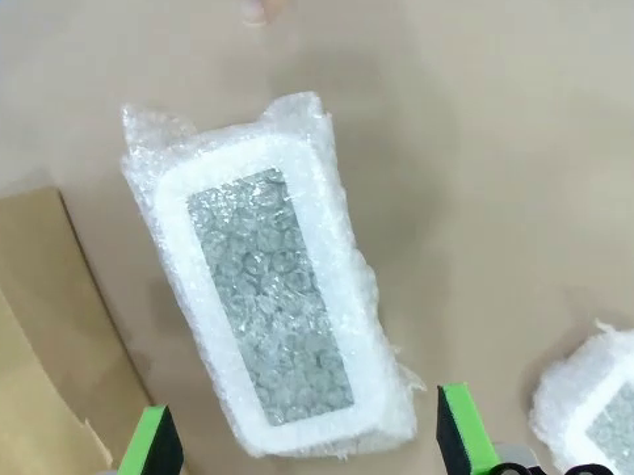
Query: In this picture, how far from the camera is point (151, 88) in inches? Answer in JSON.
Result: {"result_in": 9.1}
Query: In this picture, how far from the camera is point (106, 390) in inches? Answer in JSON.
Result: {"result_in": 8.4}
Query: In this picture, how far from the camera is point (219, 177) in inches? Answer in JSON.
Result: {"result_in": 7.2}
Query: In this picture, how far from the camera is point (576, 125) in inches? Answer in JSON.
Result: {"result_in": 9.3}
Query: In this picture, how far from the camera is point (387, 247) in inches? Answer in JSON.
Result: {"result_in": 9.7}
